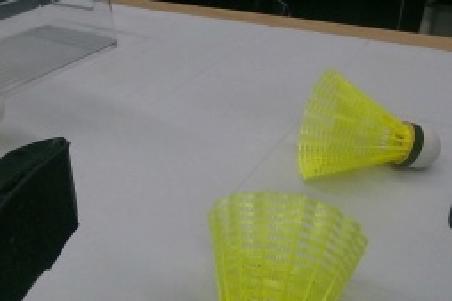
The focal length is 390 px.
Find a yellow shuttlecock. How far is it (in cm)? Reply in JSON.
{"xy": [290, 243], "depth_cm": 13.3}
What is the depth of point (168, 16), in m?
0.531
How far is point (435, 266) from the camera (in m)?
0.179
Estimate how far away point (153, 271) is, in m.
0.185
